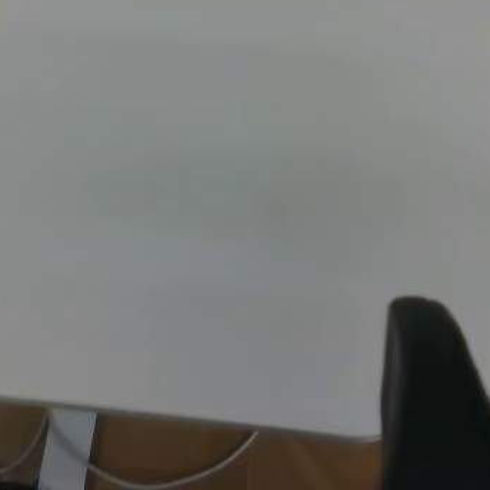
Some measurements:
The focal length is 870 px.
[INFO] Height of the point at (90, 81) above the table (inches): 0.0
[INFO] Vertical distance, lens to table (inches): 18.5
